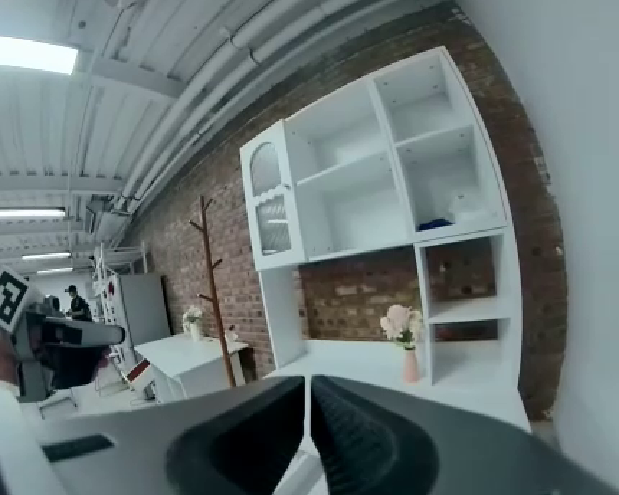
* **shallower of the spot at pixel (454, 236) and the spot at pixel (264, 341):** spot at pixel (454, 236)
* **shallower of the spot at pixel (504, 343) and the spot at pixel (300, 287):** spot at pixel (504, 343)
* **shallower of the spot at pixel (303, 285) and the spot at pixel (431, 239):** spot at pixel (431, 239)
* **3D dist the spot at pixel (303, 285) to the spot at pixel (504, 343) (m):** 1.0
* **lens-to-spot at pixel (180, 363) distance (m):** 1.2
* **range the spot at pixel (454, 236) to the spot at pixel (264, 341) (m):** 1.4
